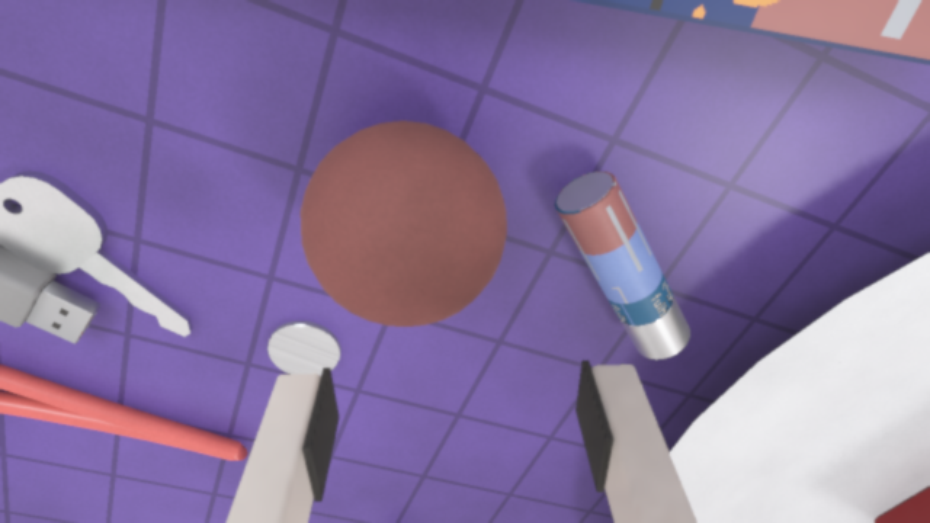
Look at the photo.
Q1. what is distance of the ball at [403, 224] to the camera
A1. 3.6 in

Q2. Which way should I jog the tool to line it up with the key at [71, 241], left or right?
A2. left

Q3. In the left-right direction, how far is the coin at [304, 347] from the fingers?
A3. left: 1.6 in

